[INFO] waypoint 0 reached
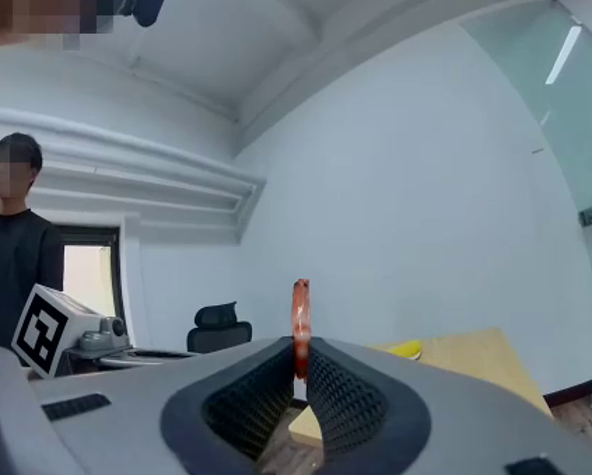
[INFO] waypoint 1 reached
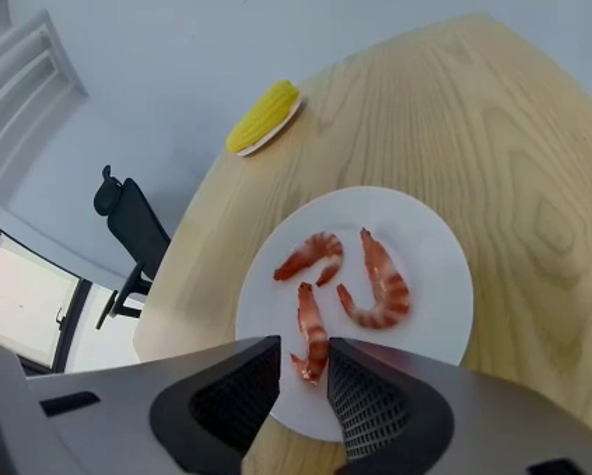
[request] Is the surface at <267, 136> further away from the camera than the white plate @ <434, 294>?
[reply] Yes
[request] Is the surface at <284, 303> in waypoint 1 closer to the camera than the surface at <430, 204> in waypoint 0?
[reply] Yes
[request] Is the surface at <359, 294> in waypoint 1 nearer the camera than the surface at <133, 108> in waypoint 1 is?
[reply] Yes
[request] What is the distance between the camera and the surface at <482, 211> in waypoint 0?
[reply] 851 millimeters
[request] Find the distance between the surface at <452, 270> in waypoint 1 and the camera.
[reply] 91 millimeters
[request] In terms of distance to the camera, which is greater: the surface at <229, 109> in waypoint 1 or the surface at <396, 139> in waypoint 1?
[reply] The surface at <229, 109> in waypoint 1
